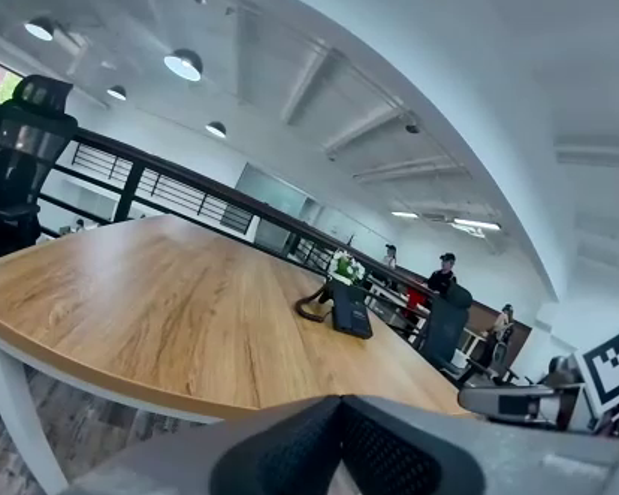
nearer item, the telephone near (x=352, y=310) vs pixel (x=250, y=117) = The telephone near (x=352, y=310).
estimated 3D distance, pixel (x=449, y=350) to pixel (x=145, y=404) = 6.5 feet.
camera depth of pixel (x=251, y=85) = 15.2 feet.
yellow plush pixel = Not in the image.
